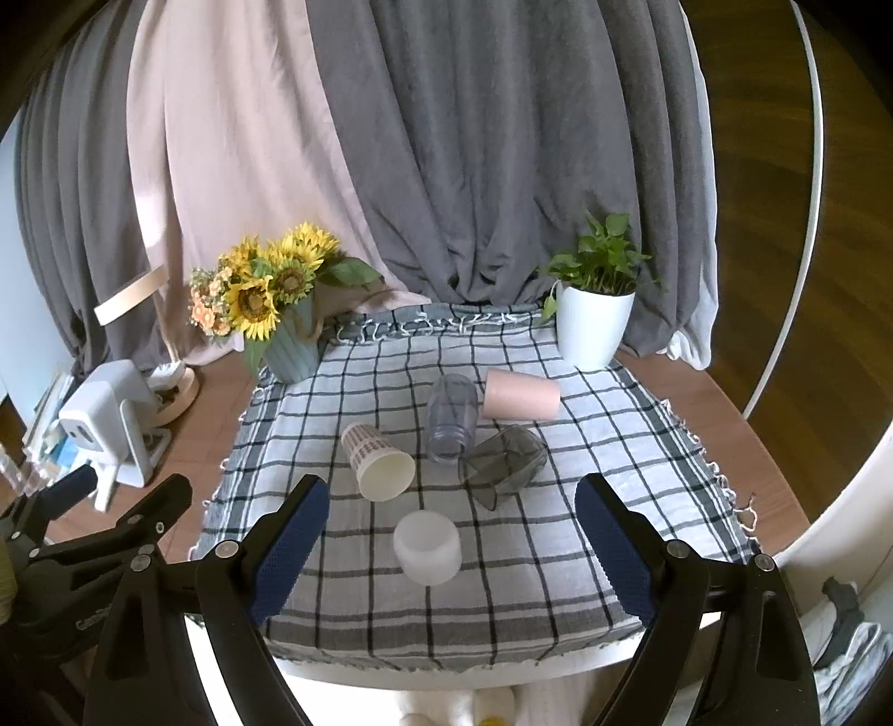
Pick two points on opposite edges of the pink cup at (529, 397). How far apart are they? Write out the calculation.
Real span ≈ 10.7 cm
Edge pixels: (484, 391), (559, 402)
Span in the image = sqrt((559 - 484)^2 + (402 - 391)^2) = 76 px
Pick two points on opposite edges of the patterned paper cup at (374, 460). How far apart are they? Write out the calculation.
Real span ≈ 5.7 cm
Edge pixels: (357, 482), (388, 443)
Span in the image = sqrt((388 - 357)^2 + (482 - 443)^2) = 50 px
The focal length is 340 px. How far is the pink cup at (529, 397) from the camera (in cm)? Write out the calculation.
Distance = focal length * real span / span in the image = 340 * 10.7 / 76 = 47.9 cm
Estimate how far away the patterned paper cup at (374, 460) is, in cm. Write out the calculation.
Distance = focal length * real span / span in the image = 340 * 5.7 / 50 = 38.8 cm
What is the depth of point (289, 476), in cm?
42.9
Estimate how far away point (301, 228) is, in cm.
52.7
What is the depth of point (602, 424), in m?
0.478
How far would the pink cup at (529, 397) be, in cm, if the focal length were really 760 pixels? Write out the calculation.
Distance = focal length * real span / span in the image = 760 * 10.7 / 76 = 107.0 cm
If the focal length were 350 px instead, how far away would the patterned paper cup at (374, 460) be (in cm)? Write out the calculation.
Distance = focal length * real span / span in the image = 350 * 5.7 / 50 = 39.9 cm
